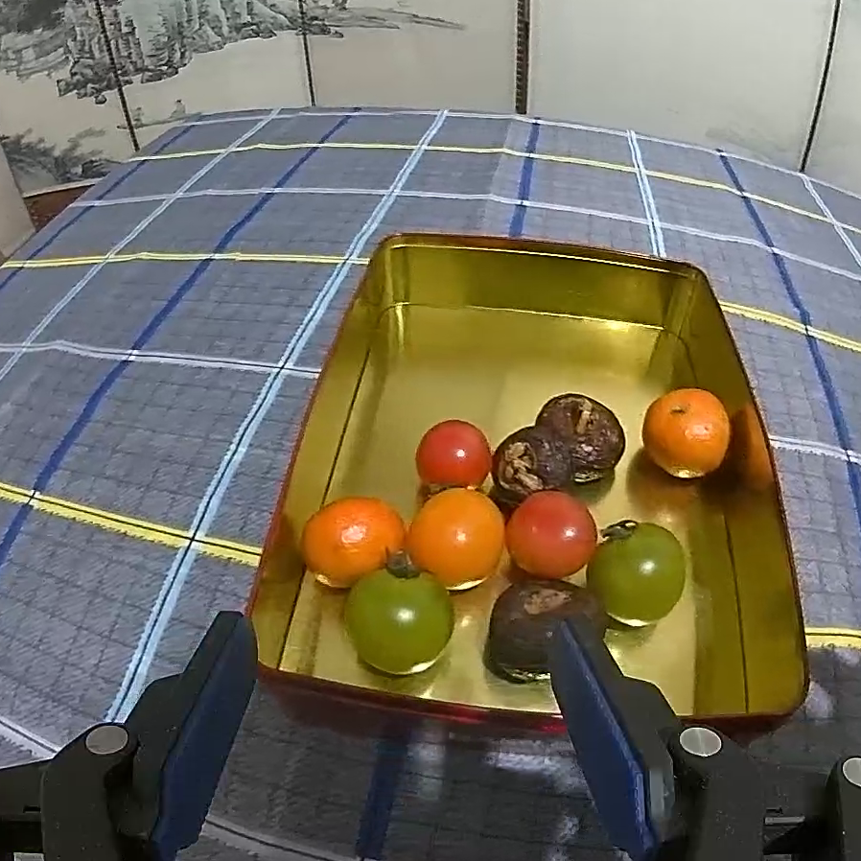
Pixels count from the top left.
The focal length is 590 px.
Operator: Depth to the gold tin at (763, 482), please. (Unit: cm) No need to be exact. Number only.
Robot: 19
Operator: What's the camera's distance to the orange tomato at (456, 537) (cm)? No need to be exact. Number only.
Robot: 20
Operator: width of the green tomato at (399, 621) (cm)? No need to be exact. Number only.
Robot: 4
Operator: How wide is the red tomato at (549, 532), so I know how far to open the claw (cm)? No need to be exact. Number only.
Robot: 3
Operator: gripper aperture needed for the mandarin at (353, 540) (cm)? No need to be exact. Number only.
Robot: 4
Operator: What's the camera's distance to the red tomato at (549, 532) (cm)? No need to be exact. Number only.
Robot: 20
